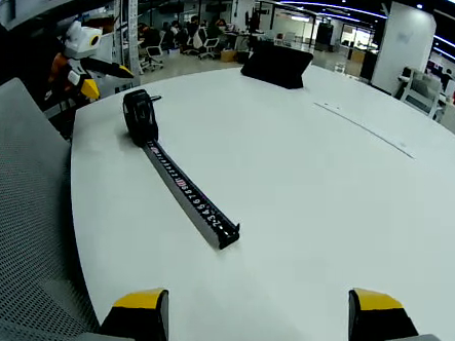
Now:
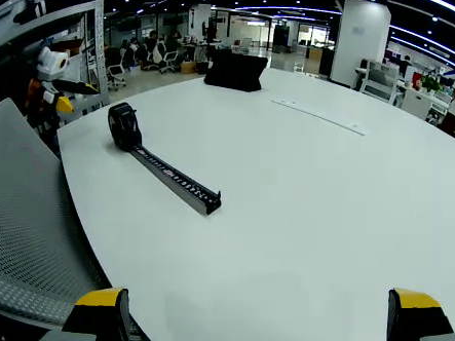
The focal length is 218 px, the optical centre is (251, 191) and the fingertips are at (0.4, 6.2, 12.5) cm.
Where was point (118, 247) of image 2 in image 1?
[110, 272]
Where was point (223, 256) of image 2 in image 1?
[231, 309]
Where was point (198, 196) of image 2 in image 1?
[212, 224]
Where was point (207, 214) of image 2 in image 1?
[220, 249]
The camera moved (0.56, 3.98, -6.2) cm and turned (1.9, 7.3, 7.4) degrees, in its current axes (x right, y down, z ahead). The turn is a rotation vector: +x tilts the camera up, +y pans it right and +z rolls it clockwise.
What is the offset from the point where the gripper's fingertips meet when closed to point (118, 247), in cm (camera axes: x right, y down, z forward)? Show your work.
Same point in image 1: (110, 272)
Lens distortion: too large to triangulate
Depth by eye: about 21.8 cm
Right of the camera: about -15.7 cm
Down from the camera: about 6.6 cm
From the fingertips = (right, down, depth) - fingertips = (-15.7, 6.6, 21.8) - (0.4, 6.2, 12.5) = (-16.1, 0.4, 9.3) cm
Between the fingers? no
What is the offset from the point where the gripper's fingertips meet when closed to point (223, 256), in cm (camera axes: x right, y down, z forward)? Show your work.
Same point in image 1: (231, 309)
Lens distortion: too large to triangulate
Depth by eye: about 22.7 cm
Right of the camera: about -3.0 cm
Down from the camera: about 7.0 cm
From the fingertips = (right, down, depth) - fingertips = (-3.0, 7.0, 22.7) - (0.4, 6.2, 12.5) = (-3.4, 0.8, 10.2) cm
Between the fingers? no
